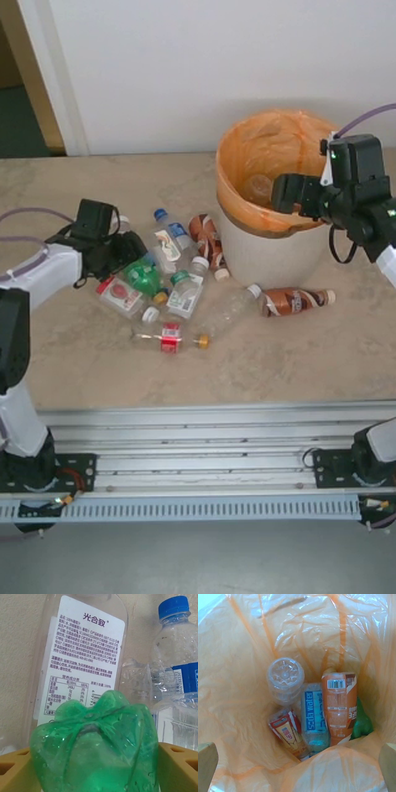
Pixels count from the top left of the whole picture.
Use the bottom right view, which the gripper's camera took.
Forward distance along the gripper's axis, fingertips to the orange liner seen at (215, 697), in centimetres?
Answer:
Looks like 12.7 centimeters.
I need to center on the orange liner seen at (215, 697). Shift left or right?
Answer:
My answer: left.
